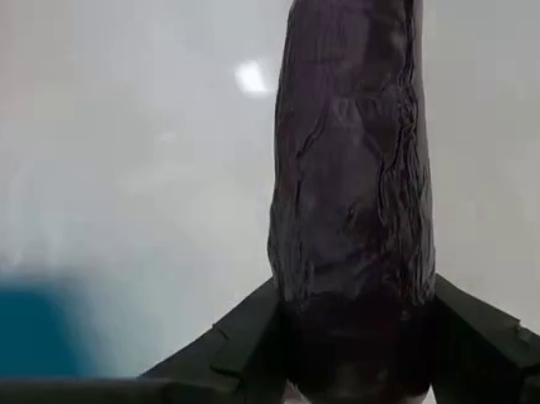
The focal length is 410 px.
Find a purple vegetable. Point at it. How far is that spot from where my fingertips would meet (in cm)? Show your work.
Where the fingertips would meet: pixel (356, 301), depth: about 11.0 cm
Purple vegetable: pixel (349, 242), depth: about 7.5 cm
Ahead = object depth - fingertip depth = 7.5 - 11.0 = -3.5 cm
Right of the fingertips: about -0.4 cm
Down from the fingertips: about -1.7 cm
Straight-line distance = sqrt(ahead^2 + right^2 + down^2) = sqrt((-3.5)^2 + (-0.4)^2 + (-1.7)^2) = 3.9 cm
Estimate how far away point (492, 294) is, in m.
0.196
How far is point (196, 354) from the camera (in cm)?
6.6
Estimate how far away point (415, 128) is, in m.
0.079
